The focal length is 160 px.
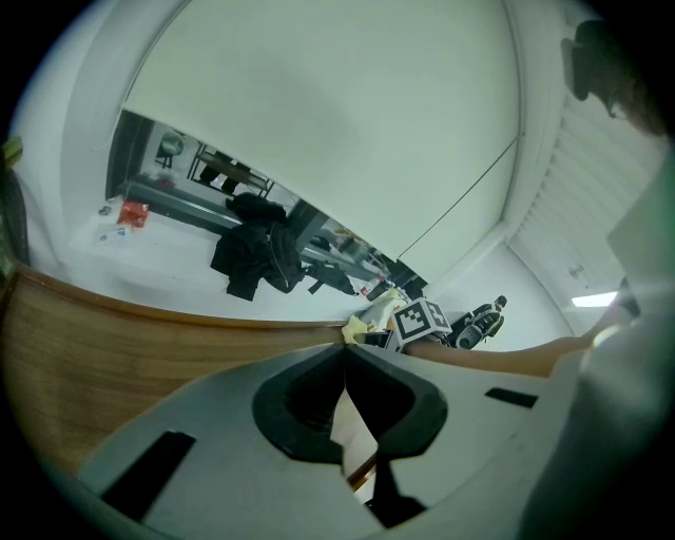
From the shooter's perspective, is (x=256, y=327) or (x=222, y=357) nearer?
(x=222, y=357)

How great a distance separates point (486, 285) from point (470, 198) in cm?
220.1

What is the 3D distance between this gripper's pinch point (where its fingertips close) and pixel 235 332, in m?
0.180

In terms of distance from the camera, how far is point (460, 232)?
5.071ft

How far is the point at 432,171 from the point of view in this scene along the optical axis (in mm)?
767

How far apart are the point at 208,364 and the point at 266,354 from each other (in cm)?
8.2

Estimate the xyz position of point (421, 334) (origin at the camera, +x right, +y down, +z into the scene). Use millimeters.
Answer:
(129, 107, 226)

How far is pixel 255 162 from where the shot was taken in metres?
0.442

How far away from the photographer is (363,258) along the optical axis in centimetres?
183.9

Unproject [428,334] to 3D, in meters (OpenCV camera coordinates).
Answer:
(0.142, 0.108, 0.225)

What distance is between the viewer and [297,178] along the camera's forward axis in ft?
1.795

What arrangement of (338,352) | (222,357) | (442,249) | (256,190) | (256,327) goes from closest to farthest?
(338,352), (222,357), (256,327), (256,190), (442,249)

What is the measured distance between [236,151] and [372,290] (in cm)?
121.3

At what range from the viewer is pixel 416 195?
0.862m

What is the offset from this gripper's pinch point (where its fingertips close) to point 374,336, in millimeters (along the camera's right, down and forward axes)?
(66, 94, 208)

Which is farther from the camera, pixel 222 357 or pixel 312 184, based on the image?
pixel 312 184

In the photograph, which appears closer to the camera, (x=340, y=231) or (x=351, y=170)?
(x=351, y=170)

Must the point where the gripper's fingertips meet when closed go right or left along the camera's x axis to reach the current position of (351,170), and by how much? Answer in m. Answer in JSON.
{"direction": "right", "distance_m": 0.041}

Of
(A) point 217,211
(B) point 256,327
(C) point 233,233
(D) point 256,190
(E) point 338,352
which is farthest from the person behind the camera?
(D) point 256,190

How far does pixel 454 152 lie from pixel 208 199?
1420 mm

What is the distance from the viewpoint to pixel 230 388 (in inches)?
1.91

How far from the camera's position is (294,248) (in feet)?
2.597

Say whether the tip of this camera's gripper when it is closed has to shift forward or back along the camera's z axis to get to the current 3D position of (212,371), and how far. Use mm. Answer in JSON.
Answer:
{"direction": "forward", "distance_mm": 30}

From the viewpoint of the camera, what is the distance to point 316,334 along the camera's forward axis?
0.298m

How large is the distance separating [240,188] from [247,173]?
0.485 feet

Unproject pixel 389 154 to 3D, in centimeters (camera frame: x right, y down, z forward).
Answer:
(22.1, -50.6, 60.8)

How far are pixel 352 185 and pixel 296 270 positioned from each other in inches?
19.73
